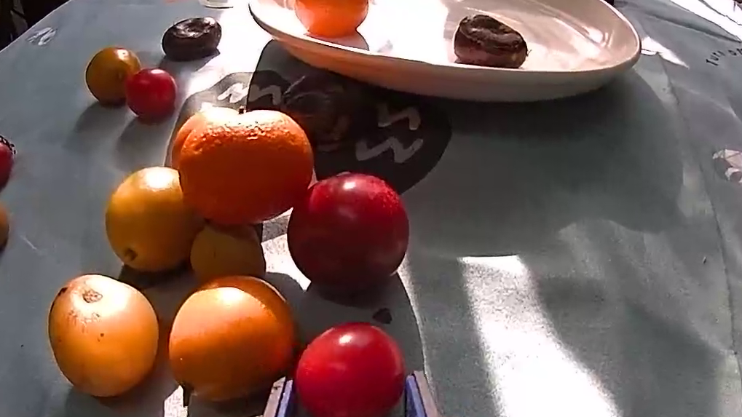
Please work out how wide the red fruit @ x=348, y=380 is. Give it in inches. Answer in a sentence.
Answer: From the image, the width of the red fruit @ x=348, y=380 is estimated at 1.2 inches.
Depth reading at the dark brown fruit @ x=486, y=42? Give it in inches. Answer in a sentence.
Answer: Judging by eye, the dark brown fruit @ x=486, y=42 is 8.2 inches from the camera.
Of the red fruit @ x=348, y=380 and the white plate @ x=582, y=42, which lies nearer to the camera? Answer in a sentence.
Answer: When the red fruit @ x=348, y=380 and the white plate @ x=582, y=42 are compared by distance to the camera, the closer is the red fruit.
